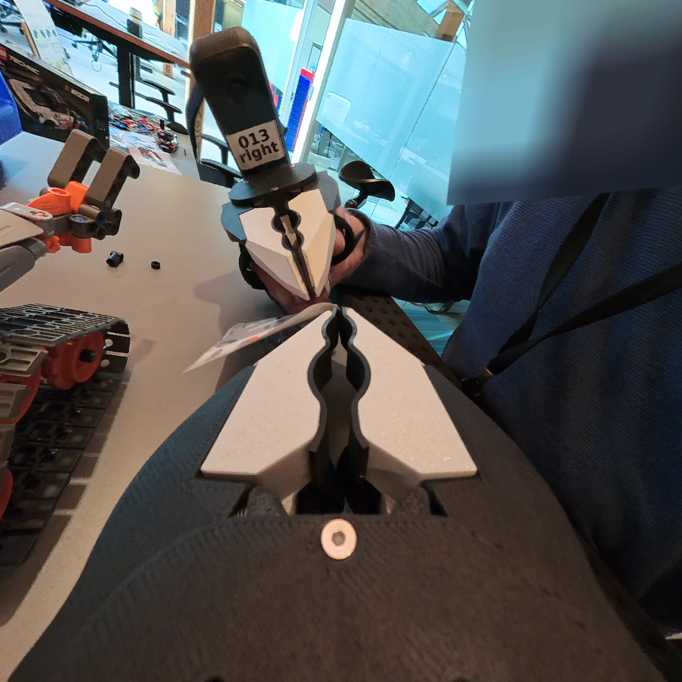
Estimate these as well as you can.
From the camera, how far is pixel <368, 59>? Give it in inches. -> 111 in from the camera.
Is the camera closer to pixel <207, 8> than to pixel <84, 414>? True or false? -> False
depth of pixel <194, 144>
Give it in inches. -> I'd say 88 in.
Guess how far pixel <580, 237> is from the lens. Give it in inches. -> Close to 9 in.
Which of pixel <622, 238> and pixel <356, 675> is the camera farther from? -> Pixel <622, 238> sits farther back.
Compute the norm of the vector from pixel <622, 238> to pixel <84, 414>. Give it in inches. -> About 14 in apart.
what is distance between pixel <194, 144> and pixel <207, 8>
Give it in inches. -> Around 53 in.
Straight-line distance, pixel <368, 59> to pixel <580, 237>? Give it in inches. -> Close to 148 in.
